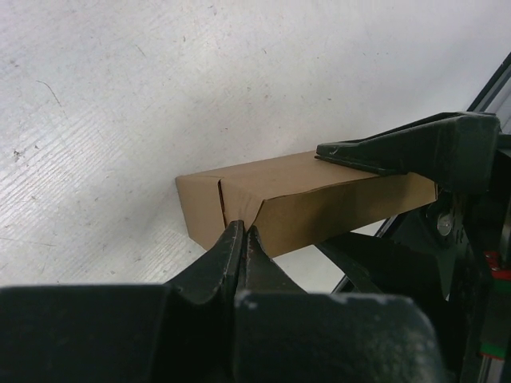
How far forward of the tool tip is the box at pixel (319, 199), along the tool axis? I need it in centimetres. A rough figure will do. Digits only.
3
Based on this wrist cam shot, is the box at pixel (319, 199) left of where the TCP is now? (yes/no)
No
